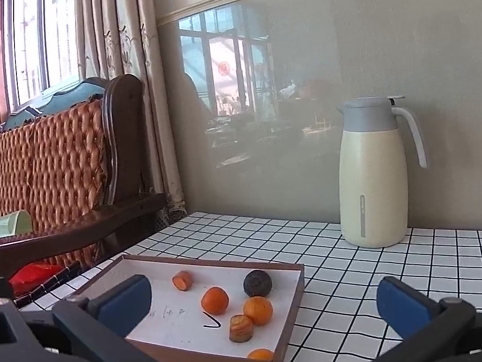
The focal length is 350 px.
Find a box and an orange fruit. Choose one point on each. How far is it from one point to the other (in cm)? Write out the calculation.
Box: pixel (178, 334), depth: about 44.2 cm
Orange fruit: pixel (256, 308), depth: about 44.4 cm
Offset in the image plane: about 11.4 cm
Depth offset = 44.4 - 44.2 = 0.2 cm
Distance = sqrt(offset in the image plane^2 + depth offset^2) = sqrt(11.4^2 + 0.2^2) = 11.4 cm
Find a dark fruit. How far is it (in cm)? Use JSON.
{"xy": [256, 285], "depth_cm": 50.7}
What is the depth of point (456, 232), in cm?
63.3
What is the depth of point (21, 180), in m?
1.10
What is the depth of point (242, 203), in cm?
91.6
